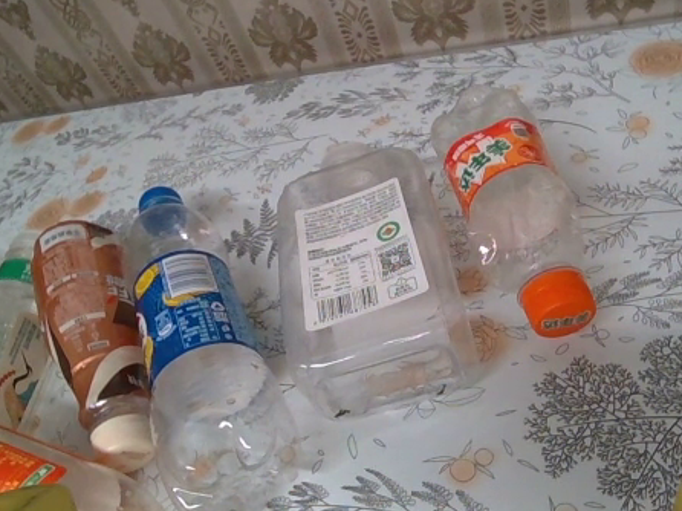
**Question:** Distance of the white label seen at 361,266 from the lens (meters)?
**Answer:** 0.291 m

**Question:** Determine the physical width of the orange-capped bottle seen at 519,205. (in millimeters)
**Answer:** 51 mm

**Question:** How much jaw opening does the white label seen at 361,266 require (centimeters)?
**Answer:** 5.8 cm

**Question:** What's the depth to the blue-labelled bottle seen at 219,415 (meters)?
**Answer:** 0.254 m

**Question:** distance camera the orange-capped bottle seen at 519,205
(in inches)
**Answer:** 11.0 in

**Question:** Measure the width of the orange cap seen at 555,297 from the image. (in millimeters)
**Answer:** 29 mm

